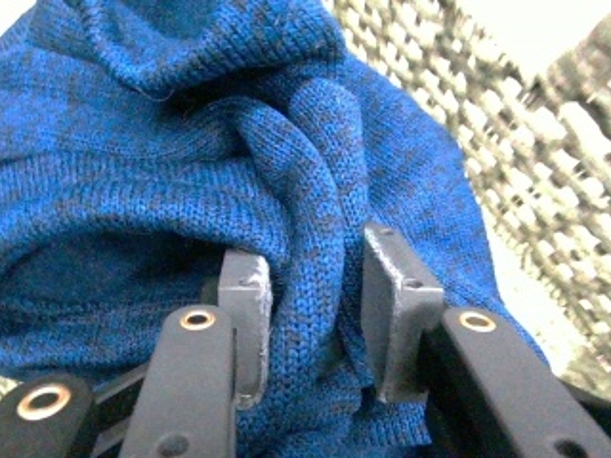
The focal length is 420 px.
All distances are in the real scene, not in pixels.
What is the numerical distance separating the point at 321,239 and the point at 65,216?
0.053 metres

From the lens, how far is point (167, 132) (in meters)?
0.097

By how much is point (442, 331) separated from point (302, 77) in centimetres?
6.4

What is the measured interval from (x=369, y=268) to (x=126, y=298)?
5.8cm

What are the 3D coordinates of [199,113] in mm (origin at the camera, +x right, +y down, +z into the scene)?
(-26, -28, 98)

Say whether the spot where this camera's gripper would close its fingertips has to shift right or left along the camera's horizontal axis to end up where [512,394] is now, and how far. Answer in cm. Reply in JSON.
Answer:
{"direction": "right", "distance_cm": 2.6}

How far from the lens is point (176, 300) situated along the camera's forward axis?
0.318 ft

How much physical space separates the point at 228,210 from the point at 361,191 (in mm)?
32

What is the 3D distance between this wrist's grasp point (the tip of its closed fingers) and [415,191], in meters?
0.040

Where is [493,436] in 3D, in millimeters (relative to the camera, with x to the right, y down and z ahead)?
(23, 26, 53)

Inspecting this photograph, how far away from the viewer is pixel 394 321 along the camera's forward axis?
0.252 feet

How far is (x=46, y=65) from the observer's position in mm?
95

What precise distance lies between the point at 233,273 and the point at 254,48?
0.159 feet

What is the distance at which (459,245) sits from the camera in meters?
0.132

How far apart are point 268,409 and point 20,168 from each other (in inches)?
2.95

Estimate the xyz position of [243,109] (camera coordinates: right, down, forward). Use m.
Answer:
(-0.014, -0.028, 0.095)

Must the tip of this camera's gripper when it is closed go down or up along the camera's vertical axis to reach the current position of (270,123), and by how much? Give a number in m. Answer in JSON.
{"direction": "up", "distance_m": 0.031}

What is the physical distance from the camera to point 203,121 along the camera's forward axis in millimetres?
97

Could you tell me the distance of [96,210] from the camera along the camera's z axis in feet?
0.271

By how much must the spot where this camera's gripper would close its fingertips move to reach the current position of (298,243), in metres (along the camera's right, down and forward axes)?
(-0.003, -0.005, -0.026)

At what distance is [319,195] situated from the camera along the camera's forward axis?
88mm

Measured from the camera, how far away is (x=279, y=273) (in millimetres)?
89
